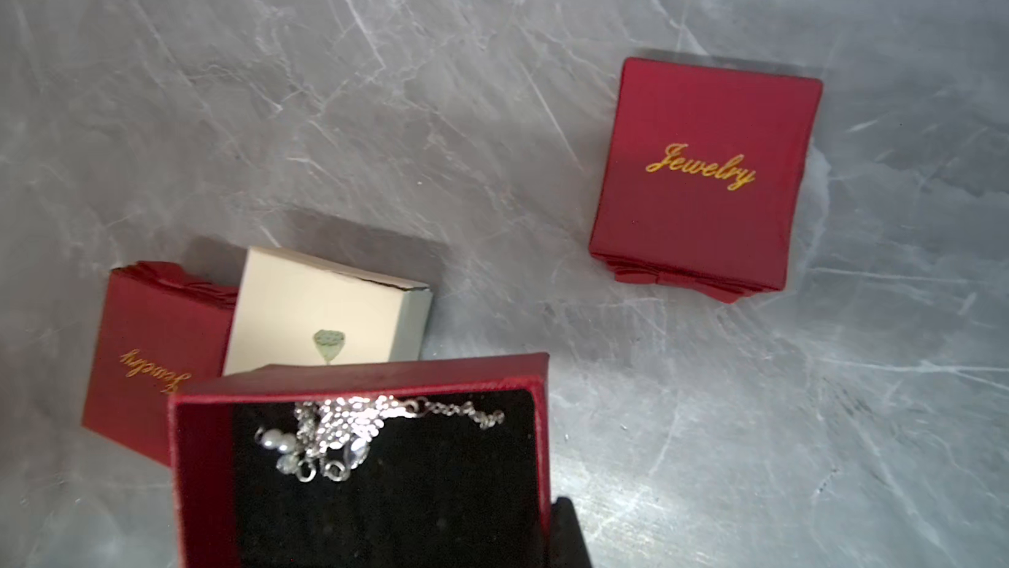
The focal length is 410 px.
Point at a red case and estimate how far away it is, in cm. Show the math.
Pixel: (692, 228)
Edge pixels: (608, 159), (797, 195)
Span in the image = √((797 − 608)² + (195 − 159)²) = 192 px
Physical span ≈ 8.2 cm
Depth = focal length × physical span ÷ span in the image = 410 × 8.2 ÷ 192 = 17.5 cm
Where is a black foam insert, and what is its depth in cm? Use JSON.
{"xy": [373, 559], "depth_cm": 9.8}
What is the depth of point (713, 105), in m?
0.182
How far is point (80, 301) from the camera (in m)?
0.272
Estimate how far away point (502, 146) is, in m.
0.220
